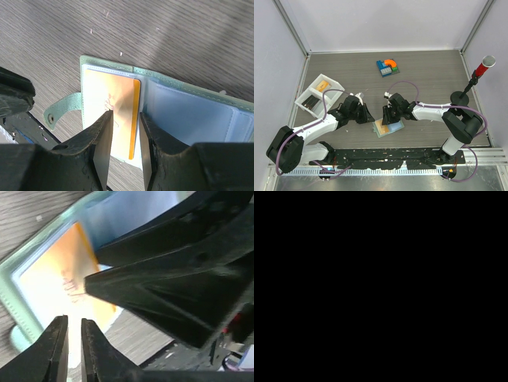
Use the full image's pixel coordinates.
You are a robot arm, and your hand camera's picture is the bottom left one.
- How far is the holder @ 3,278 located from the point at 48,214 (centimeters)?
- approx. 4.6 cm
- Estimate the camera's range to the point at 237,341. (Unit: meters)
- approx. 0.190 m
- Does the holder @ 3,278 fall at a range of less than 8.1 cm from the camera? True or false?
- false
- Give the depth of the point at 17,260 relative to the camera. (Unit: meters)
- approx. 0.180 m
